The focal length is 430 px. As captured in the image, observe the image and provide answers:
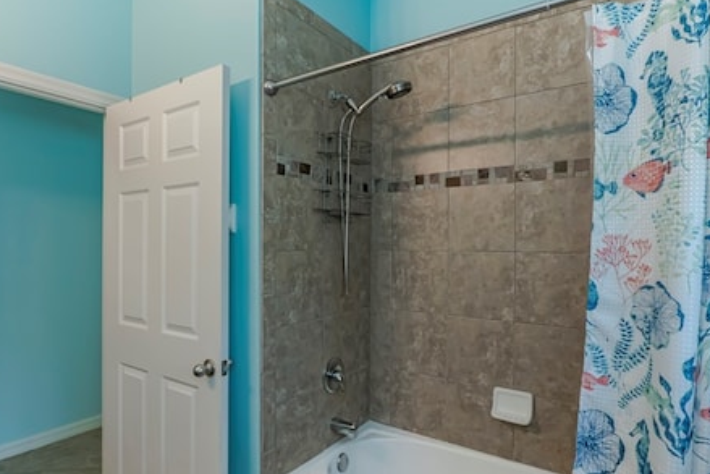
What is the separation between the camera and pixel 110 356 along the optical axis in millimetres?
1895

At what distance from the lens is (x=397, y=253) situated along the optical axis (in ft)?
6.99

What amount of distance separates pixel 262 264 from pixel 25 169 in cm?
220

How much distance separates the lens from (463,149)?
1954 mm

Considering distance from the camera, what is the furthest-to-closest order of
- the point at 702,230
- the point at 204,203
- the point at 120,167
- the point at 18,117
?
the point at 18,117
the point at 120,167
the point at 204,203
the point at 702,230

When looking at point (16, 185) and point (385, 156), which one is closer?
point (385, 156)

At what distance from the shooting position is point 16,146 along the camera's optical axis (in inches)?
106

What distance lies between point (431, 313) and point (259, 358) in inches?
33.4

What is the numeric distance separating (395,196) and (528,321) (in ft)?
2.74

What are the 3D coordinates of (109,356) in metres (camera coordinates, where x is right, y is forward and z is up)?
(-1.12, 1.90, -0.55)

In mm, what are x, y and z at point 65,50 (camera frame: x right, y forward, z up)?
(-1275, 1874, 814)

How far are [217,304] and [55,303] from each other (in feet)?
7.00

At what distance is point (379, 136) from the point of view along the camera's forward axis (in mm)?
2199

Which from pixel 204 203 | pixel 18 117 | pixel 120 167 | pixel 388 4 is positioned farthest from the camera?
pixel 18 117

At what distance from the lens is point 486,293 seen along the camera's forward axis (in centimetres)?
189

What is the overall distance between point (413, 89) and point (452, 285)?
3.13 feet

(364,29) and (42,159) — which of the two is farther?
(42,159)

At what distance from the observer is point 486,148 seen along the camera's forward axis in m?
1.90

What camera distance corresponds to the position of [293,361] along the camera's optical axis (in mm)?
1720

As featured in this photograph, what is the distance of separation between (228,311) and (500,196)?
1221 millimetres

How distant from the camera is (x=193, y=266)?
1590 millimetres

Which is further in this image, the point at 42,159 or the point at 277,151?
the point at 42,159

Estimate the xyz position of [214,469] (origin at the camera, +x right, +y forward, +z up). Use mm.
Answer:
(-506, 1489, -838)
